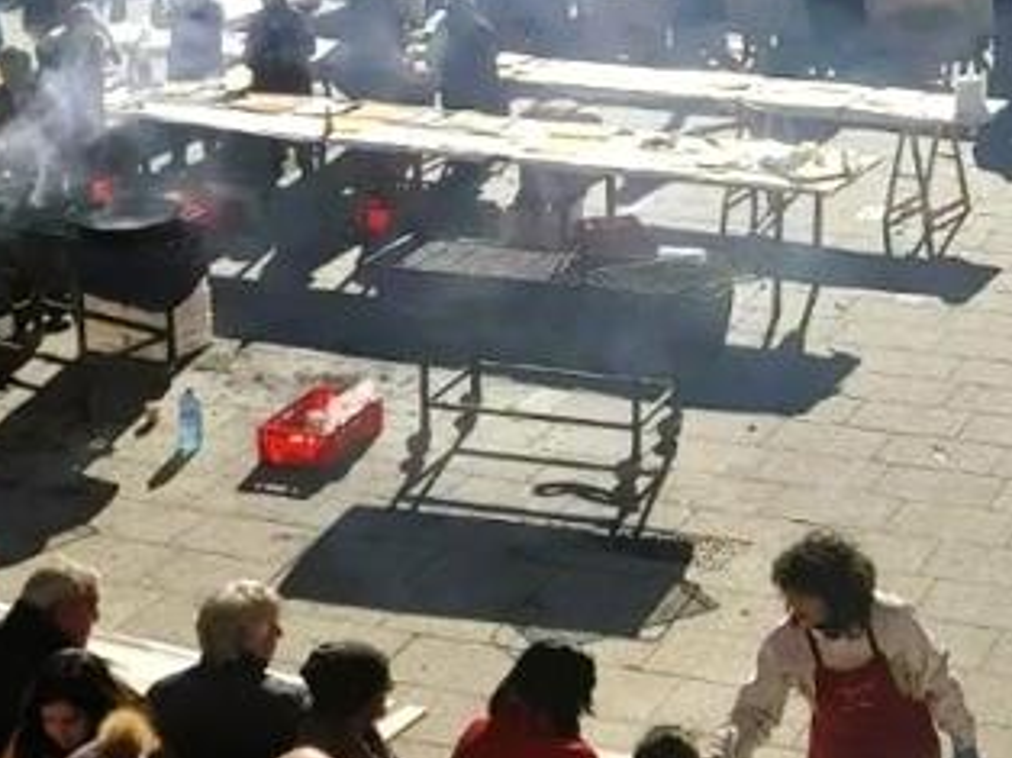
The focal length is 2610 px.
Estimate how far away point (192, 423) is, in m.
11.320
